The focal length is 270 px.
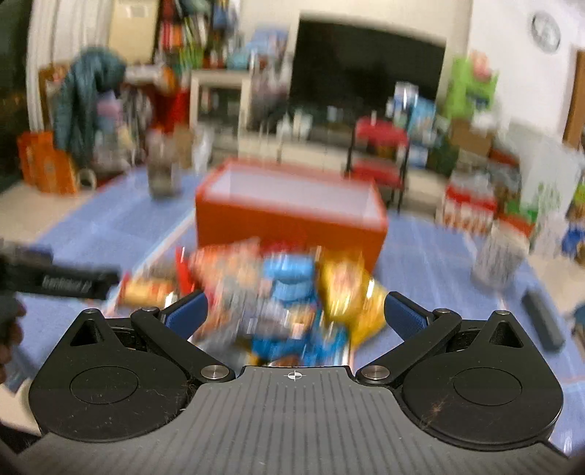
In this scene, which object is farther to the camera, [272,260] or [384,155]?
[384,155]

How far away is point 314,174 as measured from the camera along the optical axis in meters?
0.520

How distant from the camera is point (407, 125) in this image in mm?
1504

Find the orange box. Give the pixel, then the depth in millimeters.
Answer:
[289,219], 379 millimeters

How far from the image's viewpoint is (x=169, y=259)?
0.402 meters

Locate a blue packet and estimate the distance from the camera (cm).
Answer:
(293, 286), 31.1 cm

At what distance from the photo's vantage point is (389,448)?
35 mm

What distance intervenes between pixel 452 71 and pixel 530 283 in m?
1.790

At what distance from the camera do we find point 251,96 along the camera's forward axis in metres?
1.642

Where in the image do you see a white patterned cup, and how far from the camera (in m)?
[497, 255], 0.396 m

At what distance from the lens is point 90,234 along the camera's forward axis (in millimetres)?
415

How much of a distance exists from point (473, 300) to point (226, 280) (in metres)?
0.421

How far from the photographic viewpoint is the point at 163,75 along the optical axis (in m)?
1.428

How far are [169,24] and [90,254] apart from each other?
7.666 ft

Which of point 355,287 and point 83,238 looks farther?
point 83,238

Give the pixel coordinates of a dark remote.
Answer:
(541,322)

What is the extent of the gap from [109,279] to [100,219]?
42.4 centimetres

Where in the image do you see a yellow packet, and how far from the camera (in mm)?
(347,289), 310 mm

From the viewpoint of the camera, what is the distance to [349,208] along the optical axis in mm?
539

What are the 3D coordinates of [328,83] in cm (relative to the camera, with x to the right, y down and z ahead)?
(20.0, -100.3, 167.1)

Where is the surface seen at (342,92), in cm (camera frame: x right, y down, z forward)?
(29.6, -93.7, 167.8)

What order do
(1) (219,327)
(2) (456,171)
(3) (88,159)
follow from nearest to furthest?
(1) (219,327) → (3) (88,159) → (2) (456,171)
